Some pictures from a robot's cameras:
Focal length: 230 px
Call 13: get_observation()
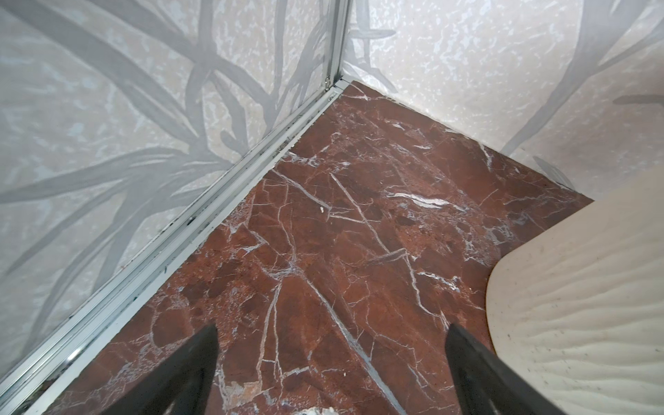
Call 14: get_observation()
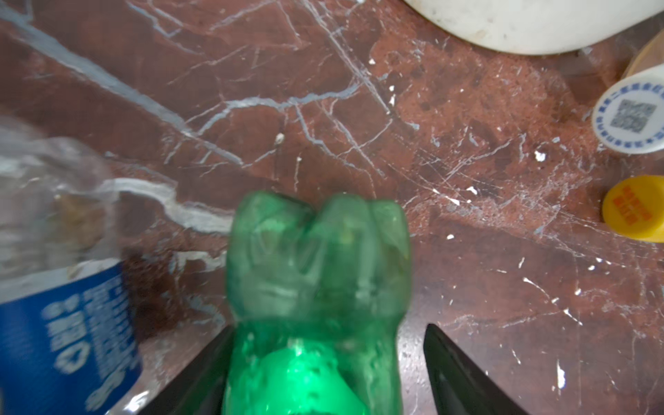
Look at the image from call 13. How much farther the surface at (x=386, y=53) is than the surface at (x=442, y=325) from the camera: 0.183m.
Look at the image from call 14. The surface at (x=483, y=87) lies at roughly 0.122m from the camera.
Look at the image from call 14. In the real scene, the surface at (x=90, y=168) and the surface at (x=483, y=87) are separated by 0.194m, point to point.
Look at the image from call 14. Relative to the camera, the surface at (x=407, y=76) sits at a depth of 0.118m.
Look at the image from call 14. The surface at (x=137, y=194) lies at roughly 0.107m from the camera.
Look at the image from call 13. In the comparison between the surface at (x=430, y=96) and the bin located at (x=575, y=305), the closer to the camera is the bin located at (x=575, y=305).
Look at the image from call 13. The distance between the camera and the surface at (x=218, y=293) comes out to 0.257m.
